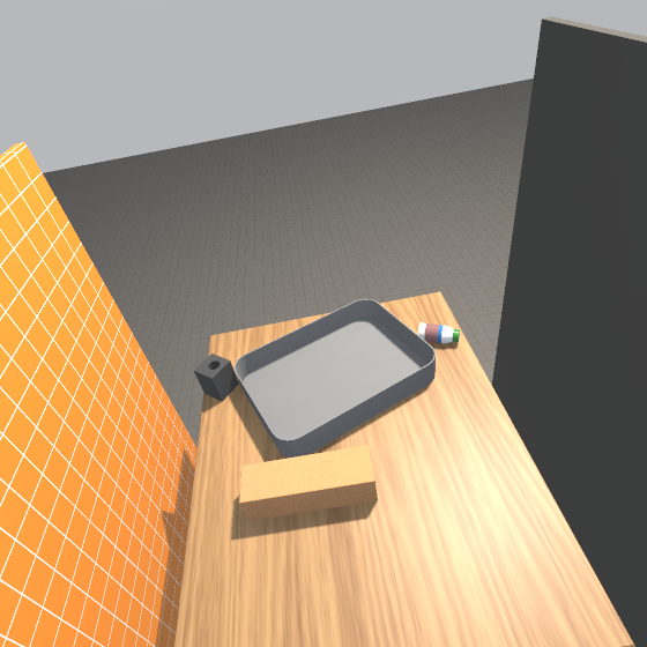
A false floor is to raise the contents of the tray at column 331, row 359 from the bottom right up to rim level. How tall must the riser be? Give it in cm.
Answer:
5.9cm
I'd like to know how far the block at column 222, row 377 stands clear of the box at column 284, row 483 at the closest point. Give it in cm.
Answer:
23.4cm
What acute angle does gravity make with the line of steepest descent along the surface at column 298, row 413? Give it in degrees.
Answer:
90 degrees
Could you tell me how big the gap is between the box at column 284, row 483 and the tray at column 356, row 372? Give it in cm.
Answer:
4.0cm
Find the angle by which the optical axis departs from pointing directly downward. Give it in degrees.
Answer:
50 degrees
